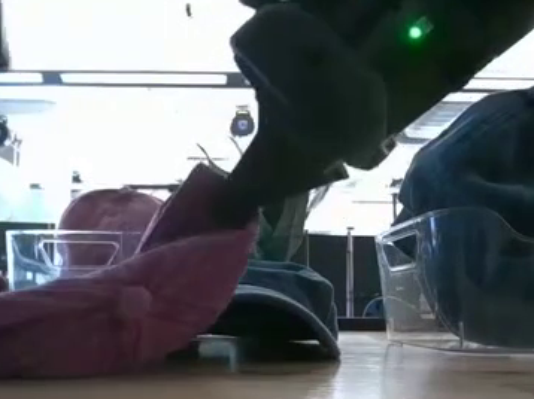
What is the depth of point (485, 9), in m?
0.20
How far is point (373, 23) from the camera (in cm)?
22.1
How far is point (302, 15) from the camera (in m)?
0.23
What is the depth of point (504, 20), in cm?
20.3
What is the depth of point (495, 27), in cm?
20.5
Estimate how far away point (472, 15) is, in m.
0.20
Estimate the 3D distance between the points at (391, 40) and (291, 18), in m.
0.05
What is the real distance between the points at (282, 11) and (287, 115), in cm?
9.1
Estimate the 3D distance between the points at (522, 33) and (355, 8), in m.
0.07
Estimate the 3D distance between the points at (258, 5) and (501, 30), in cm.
10.9
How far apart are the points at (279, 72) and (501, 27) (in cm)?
10.7
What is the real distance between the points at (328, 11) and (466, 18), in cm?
5.8
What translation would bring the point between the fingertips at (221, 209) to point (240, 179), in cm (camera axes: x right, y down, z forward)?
1.0, -1.4, -2.4
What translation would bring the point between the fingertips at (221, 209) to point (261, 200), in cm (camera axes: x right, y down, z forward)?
2.2, -0.2, -2.8
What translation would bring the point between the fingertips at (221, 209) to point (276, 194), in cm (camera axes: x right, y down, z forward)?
2.9, -0.4, -3.5
